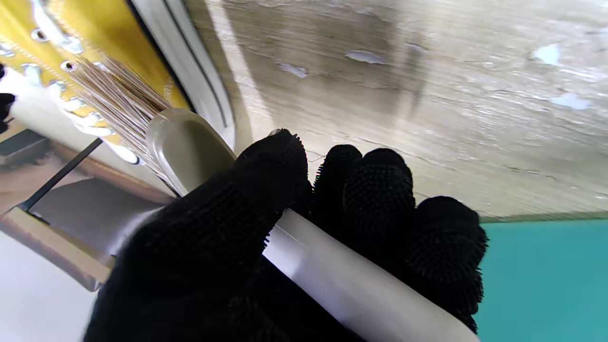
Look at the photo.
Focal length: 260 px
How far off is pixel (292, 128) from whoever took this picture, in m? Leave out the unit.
0.197
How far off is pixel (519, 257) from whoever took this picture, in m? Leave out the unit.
0.150
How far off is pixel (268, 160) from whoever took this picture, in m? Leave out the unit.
0.088
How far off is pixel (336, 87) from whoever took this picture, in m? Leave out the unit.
0.149
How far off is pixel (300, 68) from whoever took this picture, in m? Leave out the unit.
0.150
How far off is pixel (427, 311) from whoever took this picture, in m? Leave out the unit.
0.077
